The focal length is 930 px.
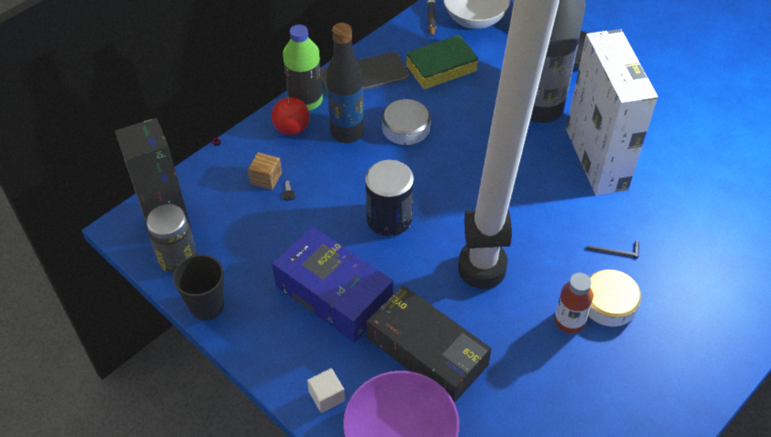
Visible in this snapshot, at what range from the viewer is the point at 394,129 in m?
1.600

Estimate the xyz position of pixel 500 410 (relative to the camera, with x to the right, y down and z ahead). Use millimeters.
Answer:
(162, 270, 1313)

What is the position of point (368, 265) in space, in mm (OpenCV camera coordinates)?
(-25, 70, 1391)

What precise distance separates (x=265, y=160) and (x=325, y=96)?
0.216 meters

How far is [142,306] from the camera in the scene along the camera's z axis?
7.471 ft

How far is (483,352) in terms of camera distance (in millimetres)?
1311

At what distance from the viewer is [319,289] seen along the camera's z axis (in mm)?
1364

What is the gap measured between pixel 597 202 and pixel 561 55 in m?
0.249

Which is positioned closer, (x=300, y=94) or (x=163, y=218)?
(x=163, y=218)

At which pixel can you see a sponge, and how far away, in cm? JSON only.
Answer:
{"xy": [442, 61], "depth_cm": 170.5}

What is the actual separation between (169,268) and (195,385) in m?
0.950

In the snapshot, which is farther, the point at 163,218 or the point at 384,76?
the point at 384,76

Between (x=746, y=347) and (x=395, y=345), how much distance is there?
52.0 centimetres

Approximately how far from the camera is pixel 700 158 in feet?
5.254

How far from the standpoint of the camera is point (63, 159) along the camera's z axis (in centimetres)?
180.8

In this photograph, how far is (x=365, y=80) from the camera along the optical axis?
1711 mm

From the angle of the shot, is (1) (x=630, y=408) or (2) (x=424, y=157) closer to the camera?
(1) (x=630, y=408)

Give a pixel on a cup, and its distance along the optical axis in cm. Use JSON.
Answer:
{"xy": [198, 281], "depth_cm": 141.2}

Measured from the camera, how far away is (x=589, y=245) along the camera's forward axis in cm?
148.1
